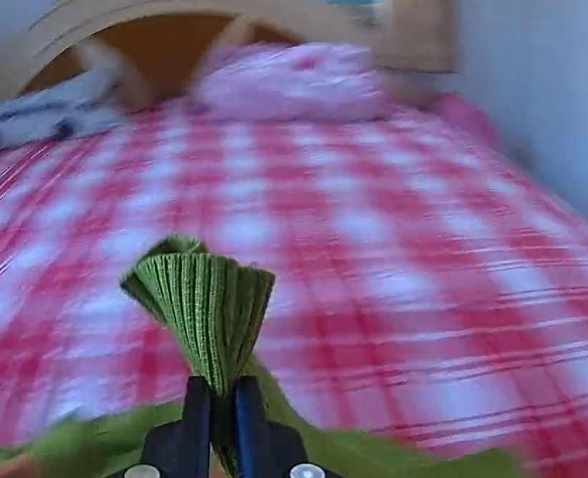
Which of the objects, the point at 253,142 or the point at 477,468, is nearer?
the point at 477,468

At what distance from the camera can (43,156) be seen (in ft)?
3.48

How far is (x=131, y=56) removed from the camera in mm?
1468

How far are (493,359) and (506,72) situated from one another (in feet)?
5.88

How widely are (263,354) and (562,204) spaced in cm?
74.0

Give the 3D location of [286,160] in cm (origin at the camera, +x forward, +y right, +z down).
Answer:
(90.8, -1.4, -16.2)

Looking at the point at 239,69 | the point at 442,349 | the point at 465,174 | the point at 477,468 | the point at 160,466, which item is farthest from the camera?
the point at 239,69

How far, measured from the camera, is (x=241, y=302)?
127 millimetres

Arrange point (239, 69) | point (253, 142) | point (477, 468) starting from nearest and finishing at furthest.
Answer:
point (477, 468)
point (253, 142)
point (239, 69)

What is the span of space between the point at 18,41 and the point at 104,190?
112.1 centimetres

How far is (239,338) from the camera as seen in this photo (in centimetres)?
12.4

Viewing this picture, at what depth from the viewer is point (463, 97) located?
175.5 cm

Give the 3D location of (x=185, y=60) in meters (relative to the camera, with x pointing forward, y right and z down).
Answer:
(1.510, -0.382, -0.672)

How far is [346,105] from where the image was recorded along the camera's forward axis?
1205 mm

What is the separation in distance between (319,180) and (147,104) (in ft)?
3.40

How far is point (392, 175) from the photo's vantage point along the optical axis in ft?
2.73

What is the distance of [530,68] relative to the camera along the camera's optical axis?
1744 mm

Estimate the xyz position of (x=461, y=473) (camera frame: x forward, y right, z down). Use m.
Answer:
(0.277, 0.132, 0.167)

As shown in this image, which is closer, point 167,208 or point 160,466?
point 160,466

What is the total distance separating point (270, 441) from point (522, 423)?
13.06 inches

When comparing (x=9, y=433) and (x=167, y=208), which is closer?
(x=9, y=433)

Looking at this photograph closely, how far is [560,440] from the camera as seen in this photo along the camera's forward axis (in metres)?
0.30

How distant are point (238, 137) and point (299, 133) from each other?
0.15 m
